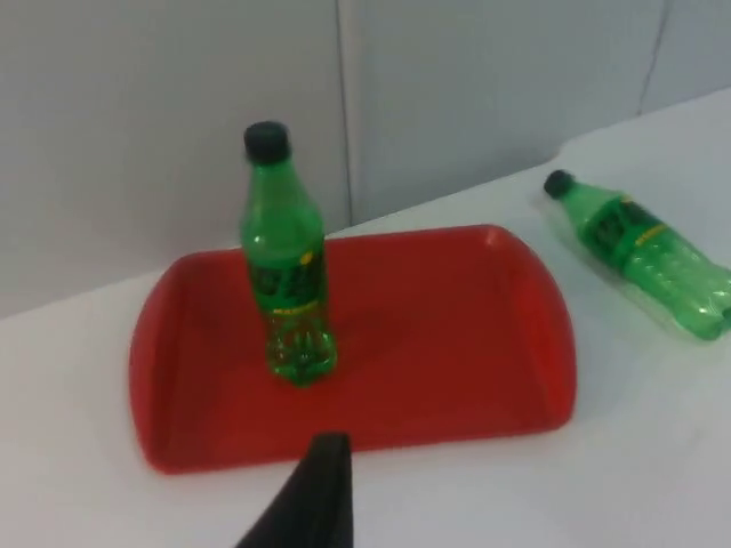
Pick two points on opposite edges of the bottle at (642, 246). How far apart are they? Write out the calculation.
Real size ≈ 6.1 cm
Edges: (621, 275), (660, 222)
Apparent size = √((660 - 621)² + (275 - 222)²) = 66 px
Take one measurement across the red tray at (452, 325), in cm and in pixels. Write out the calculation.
Real size ≈ 38.2 cm
Edges: (130, 370), (568, 319)
Apparent size = √((568 - 130)² + (370 - 319)²) = 441 px
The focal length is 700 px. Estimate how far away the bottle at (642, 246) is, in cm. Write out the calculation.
Depth = focal length · real size / apparent size = 700 · 6.1 / 66 = 64.7 cm
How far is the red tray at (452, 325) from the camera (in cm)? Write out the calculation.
Depth = focal length · real size / apparent size = 700 · 38.2 / 441 = 60.6 cm
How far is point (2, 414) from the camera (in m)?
0.61
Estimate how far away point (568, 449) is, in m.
0.56
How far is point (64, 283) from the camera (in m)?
0.69
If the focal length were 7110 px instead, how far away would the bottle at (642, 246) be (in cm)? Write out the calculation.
Depth = focal length · real size / apparent size = 7110 · 6.1 / 66 = 657.1 cm
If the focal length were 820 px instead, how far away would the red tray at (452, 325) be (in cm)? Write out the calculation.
Depth = focal length · real size / apparent size = 820 · 38.2 / 441 = 71.0 cm
